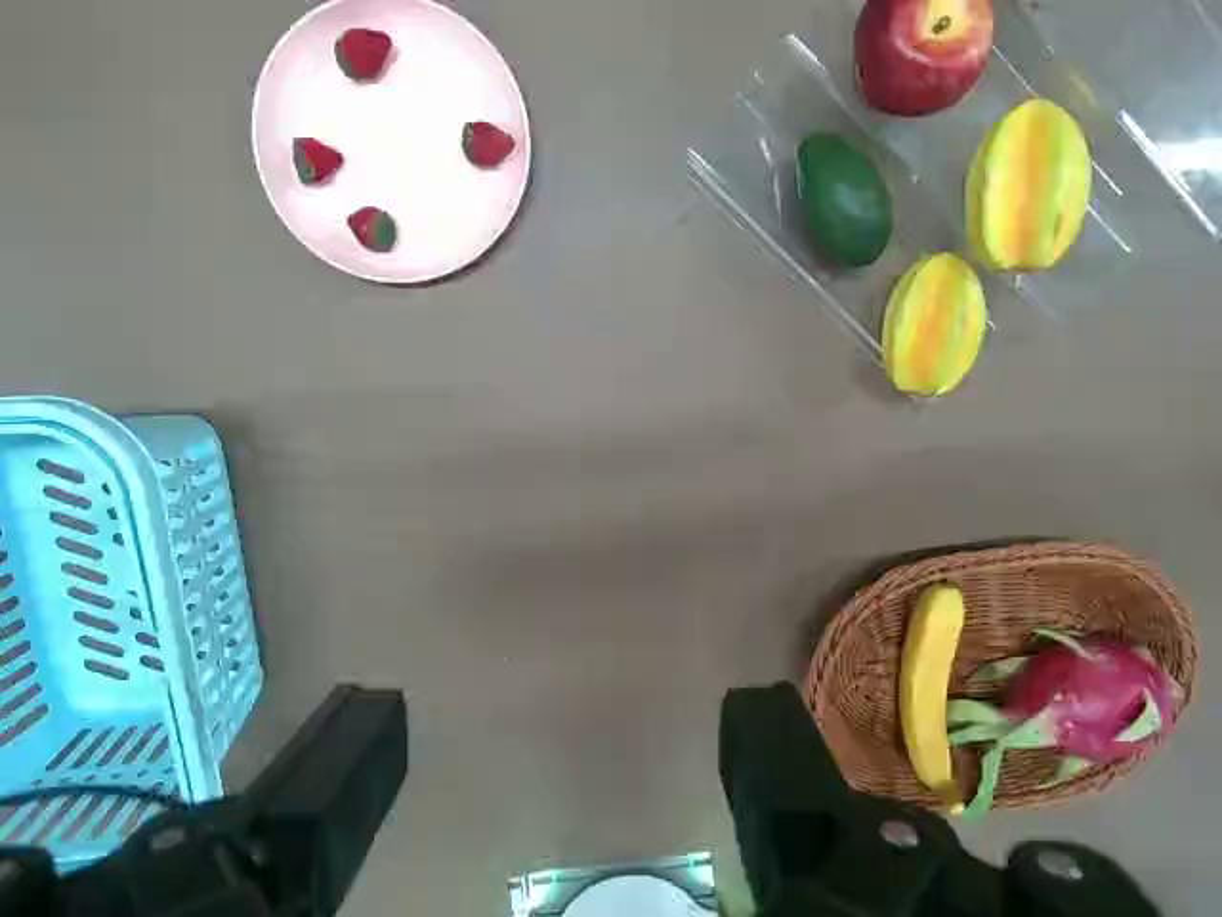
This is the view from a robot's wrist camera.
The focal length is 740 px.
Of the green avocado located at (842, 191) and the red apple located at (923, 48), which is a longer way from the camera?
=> the green avocado
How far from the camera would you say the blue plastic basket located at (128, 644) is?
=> 62.0 cm
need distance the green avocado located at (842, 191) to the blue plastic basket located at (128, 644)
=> 67.2 cm
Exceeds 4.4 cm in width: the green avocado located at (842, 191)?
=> yes
